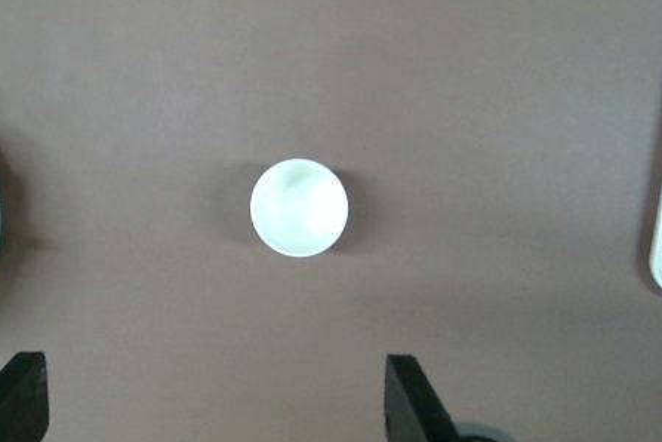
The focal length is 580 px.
- Compared with the jaws, is the white cup at [298, 199] on the left or the right?
= right
- Measured only along the gripper's pointing direction, how far away from the fingertips is the white cup at [298, 199]? I need it in mm.
= 313
